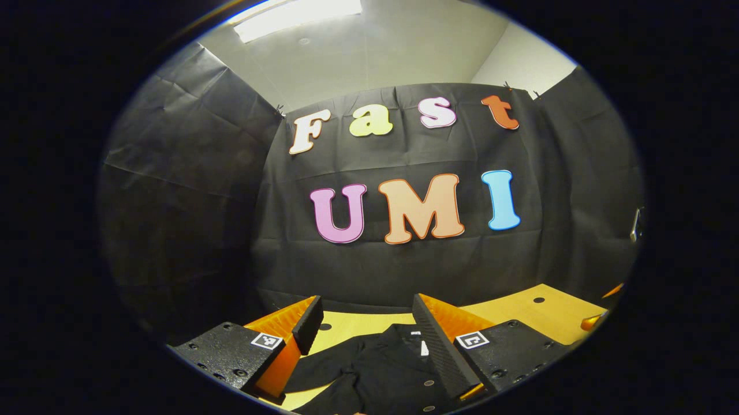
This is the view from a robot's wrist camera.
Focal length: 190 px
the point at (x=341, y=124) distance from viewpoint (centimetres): 90
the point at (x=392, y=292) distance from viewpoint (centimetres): 70
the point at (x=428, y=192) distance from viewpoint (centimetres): 70
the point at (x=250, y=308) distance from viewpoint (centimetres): 73
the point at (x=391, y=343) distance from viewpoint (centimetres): 38
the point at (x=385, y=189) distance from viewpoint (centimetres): 76
